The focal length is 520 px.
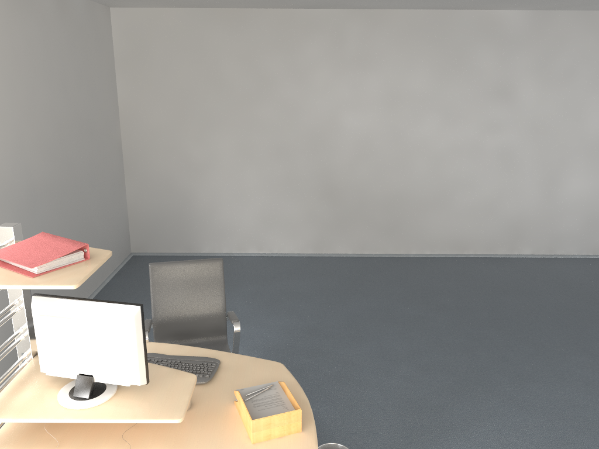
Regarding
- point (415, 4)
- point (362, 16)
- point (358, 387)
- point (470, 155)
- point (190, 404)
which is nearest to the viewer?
point (190, 404)

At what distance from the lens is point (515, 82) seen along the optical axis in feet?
20.2

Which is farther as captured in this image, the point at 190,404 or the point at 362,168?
the point at 362,168

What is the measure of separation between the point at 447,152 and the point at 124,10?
4.16 metres

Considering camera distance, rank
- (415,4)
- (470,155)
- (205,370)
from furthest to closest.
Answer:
(470,155)
(415,4)
(205,370)

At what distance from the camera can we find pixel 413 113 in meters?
6.26

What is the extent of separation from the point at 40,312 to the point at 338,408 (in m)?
2.16

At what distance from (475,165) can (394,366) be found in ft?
10.7

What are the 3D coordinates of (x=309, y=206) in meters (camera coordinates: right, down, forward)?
(0.12, -0.23, 6.57)

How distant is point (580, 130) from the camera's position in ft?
20.7

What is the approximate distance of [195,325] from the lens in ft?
11.4

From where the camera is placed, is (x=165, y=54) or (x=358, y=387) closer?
(x=358, y=387)

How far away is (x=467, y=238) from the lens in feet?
22.0

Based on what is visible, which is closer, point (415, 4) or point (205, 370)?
point (205, 370)

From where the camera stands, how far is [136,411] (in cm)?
216

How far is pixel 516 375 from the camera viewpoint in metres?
4.06

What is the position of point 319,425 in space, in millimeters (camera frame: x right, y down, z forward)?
(130, 1341, 3451)

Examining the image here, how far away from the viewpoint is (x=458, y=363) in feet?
13.8

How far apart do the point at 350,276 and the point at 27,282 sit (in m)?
4.40

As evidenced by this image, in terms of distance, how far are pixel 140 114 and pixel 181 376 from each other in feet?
15.0

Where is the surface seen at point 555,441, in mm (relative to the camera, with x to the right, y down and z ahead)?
(1635, 1388, 3314)

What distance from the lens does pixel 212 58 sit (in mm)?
6086

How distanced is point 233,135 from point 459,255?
3.27 m
